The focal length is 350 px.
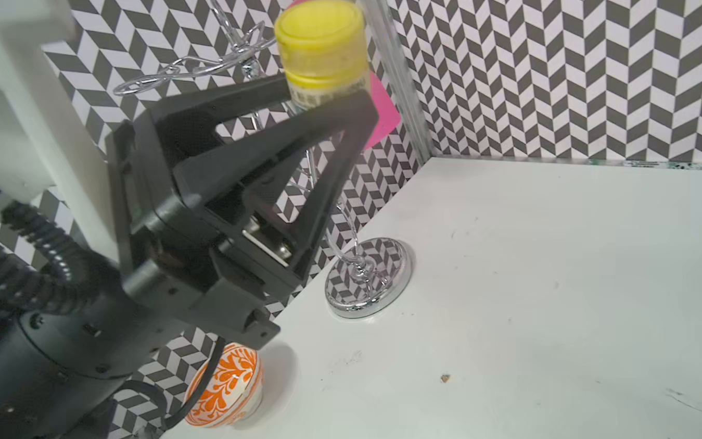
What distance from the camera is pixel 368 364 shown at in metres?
0.43

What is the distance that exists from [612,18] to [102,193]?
0.53 metres

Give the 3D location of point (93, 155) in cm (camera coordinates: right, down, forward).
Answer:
(-9.7, -2.1, 13.7)

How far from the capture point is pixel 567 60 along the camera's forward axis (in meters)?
0.48

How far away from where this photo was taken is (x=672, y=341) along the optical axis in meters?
0.30

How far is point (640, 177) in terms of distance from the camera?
1.522 feet

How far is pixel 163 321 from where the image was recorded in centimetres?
14.7

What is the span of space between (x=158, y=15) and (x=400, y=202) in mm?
455

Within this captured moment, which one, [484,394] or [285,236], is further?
[484,394]

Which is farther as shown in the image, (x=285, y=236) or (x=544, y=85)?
(x=544, y=85)

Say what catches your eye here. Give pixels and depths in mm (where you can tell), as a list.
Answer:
- wire rack (367,276)
- orange patterned bowl (224,385): 459 mm

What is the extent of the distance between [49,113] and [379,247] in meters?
0.50

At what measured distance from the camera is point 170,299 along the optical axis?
0.13m

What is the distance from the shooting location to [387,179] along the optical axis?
2.435ft

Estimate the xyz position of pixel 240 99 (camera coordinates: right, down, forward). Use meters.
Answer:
(-0.052, -0.051, 0.173)

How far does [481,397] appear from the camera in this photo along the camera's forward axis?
333mm

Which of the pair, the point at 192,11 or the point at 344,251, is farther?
the point at 344,251

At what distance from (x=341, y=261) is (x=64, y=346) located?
0.48m
